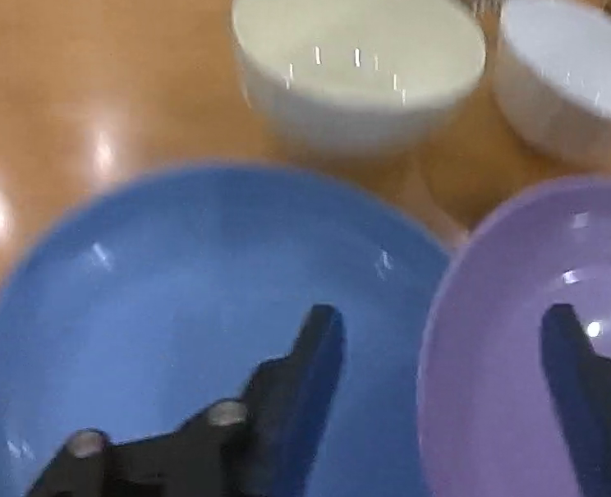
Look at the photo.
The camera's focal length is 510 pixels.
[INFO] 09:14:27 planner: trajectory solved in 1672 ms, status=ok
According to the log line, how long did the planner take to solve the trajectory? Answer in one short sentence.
The planner took 1672 ms to solve the trajectory.
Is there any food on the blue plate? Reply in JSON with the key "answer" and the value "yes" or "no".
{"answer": "no"}
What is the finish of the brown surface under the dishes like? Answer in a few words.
smooth and shiny
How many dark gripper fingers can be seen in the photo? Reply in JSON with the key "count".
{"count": 2}
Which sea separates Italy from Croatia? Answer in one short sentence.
The Adriatic Sea separates Italy from Croatia.
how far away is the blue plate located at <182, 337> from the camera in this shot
It's about 0.191 m away.
